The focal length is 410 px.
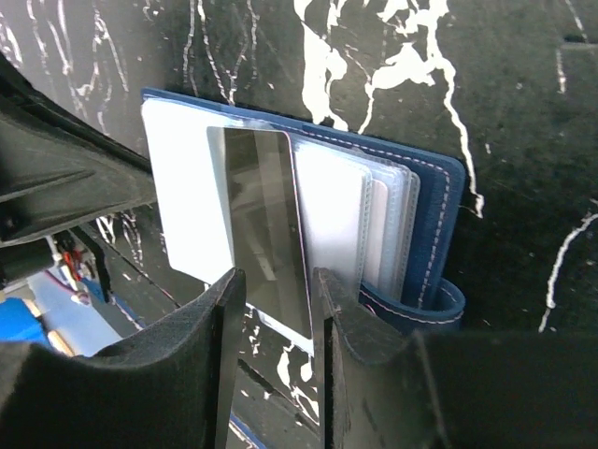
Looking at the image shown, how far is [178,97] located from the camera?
0.187 meters

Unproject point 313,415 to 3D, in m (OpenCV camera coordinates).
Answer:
(0.008, 0.106, 0.223)

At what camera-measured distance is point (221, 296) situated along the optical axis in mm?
113

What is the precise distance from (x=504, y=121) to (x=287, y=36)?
0.076 m

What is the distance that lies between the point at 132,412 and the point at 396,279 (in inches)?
3.85

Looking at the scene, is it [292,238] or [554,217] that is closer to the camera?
[554,217]

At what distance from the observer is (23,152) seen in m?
0.183

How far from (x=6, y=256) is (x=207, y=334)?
0.375 meters

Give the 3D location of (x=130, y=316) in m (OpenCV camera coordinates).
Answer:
(-0.158, 0.086, 0.376)

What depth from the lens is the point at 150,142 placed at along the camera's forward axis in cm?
19.7

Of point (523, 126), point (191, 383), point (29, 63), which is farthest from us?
point (29, 63)

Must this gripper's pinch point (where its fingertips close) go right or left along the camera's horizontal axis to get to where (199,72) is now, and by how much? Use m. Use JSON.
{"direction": "left", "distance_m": 0.035}

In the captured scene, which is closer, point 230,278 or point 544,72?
point 544,72

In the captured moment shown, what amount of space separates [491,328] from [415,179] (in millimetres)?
55

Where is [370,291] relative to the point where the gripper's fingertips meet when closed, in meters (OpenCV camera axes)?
(0.032, 0.003, -0.015)

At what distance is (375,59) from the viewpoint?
0.395 feet

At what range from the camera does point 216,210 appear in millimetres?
188

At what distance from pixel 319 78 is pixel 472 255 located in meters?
0.076

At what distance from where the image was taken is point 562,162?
0.098 m

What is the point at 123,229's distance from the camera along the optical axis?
1.001 feet

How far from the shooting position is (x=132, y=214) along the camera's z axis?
0.284m

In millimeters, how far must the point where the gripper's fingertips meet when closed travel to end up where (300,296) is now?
21

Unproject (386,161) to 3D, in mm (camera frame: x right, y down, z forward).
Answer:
(27, -19, 125)

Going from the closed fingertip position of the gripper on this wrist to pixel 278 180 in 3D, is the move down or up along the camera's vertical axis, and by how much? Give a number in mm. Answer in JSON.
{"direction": "up", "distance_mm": 35}

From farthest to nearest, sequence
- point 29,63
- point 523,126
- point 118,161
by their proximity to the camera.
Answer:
point 29,63, point 118,161, point 523,126

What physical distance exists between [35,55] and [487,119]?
315mm

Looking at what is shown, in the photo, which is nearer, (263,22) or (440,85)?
(440,85)
